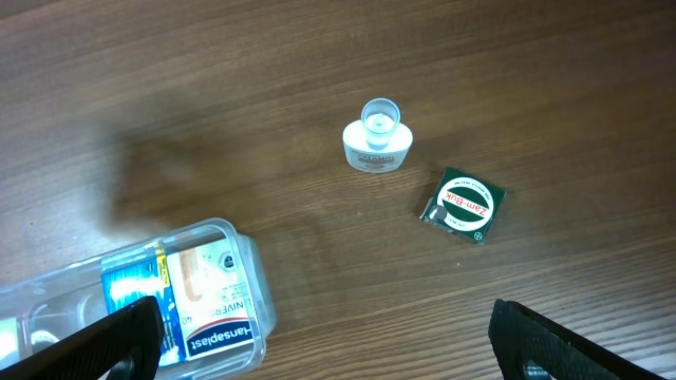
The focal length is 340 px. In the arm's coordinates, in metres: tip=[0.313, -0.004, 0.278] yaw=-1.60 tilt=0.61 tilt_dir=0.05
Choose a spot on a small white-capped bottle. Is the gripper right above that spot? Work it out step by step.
Small white-capped bottle: at (376, 136)
Going straight down, the gripper lands at: (350, 267)
Gap right in the picture ≈ 0.023 m
Gap up in the picture ≈ 0.112 m
Picture right, in the arm's axes = (cos(yaw), sin(yaw)) = (cos(-1.60), sin(-1.60)) = (-0.029, -1.000)
Picture up, in the arm's axes = (-sin(yaw), cos(yaw)) = (1.000, -0.029)
Move = gap right × picture right + gap up × picture up = 0.023 × (-0.029, -1.000) + 0.112 × (1.000, -0.029) = (0.111, -0.026) m
New position = tip + move = (0.313, -0.004) + (0.111, -0.026) = (0.424, -0.030) m
Length of the move = √(0.111² + (-0.026)²) = 0.114 m
Lined up (within 0.02 m)? 0.114 ≥ 0.02, so no
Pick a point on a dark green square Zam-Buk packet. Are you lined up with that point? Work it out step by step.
Dark green square Zam-Buk packet: at (461, 210)
Going straight down, the gripper lands at: (350, 267)
Gap right in the picture ≈ 0.115 m
Gap up in the picture ≈ 0.060 m
Picture right, in the arm's axes = (cos(yaw), sin(yaw)) = (cos(-1.60), sin(-1.60)) = (-0.029, -1.000)
Picture up, in the arm's axes = (-sin(yaw), cos(yaw)) = (1.000, -0.029)
Move = gap right × picture right + gap up × picture up = 0.115 × (-0.029, -1.000) + 0.060 × (1.000, -0.029) = (0.057, -0.117) m
New position = tip + move = (0.313, -0.004) + (0.057, -0.117) = (0.370, -0.121) m
Length of the move = √(0.057² + (-0.117)²) = 0.130 m
Lined up (within 0.02 m)? 0.130 ≥ 0.02, so no
